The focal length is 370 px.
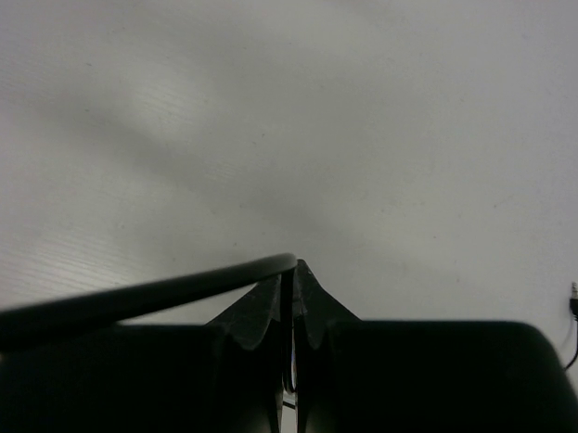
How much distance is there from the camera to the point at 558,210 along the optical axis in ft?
1.053

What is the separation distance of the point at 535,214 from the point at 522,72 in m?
0.120

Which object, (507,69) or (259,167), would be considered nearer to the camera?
(259,167)

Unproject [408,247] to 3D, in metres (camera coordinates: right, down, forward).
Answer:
(0.091, 0.023, 0.279)

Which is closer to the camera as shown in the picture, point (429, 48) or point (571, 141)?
point (429, 48)

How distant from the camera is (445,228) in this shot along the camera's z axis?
0.288 metres

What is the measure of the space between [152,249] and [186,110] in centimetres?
8.9

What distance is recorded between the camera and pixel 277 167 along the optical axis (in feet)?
0.804

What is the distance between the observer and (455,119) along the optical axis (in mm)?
283

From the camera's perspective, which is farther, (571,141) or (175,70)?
(571,141)

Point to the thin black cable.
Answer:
(133,296)

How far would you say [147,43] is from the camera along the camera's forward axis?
0.712 ft

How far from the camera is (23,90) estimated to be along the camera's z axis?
0.658 feet

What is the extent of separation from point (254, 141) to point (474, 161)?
0.179m

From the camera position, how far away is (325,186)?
25.6 centimetres

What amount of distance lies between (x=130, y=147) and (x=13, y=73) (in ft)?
0.232

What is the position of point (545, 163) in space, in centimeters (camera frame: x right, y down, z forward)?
(22.2, -4.6, 31.3)

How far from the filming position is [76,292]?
21.5 cm
